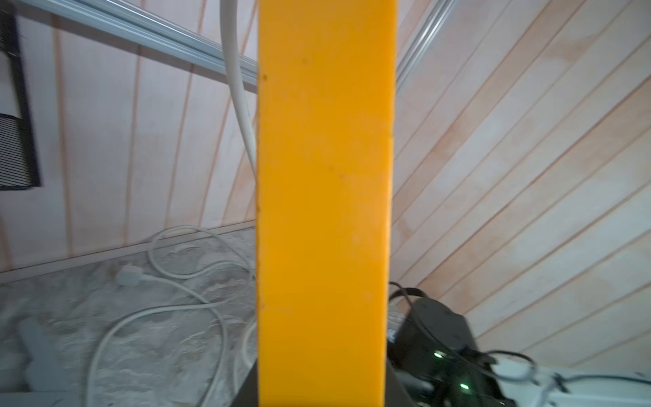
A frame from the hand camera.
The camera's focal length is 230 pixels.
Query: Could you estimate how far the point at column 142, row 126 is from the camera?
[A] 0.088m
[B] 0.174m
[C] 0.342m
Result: C
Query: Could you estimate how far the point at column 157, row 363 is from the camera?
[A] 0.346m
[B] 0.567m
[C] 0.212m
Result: A
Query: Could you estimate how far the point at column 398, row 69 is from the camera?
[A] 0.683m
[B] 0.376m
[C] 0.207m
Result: A
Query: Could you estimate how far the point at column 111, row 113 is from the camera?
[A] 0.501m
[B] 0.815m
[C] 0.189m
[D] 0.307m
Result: D
